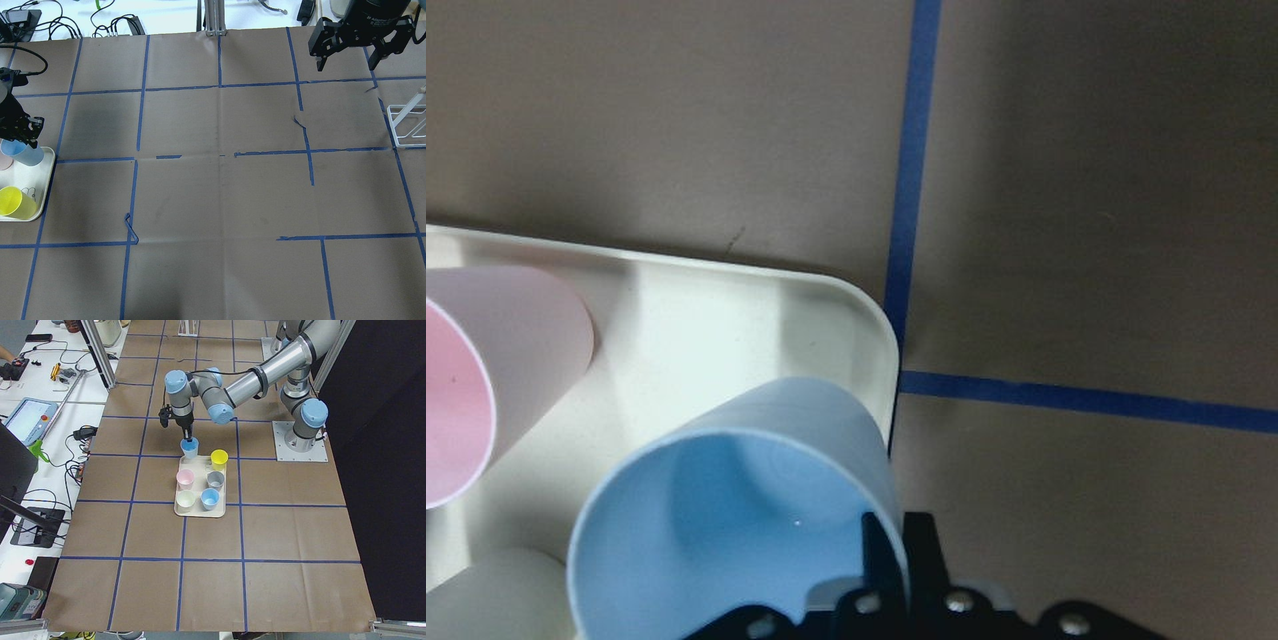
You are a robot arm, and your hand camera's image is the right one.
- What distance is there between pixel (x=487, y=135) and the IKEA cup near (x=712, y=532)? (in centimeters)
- ~18.6 cm
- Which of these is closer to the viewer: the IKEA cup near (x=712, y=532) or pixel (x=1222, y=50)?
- Should be the IKEA cup near (x=712, y=532).
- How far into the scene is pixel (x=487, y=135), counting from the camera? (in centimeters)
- The camera is 25.1 cm from pixel (x=487, y=135).
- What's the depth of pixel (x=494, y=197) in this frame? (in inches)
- Estimated at 10.1 in.
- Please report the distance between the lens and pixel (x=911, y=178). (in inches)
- Maybe 9.5 in.
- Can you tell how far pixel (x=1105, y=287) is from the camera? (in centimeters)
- It's roughly 24.6 cm from the lens.
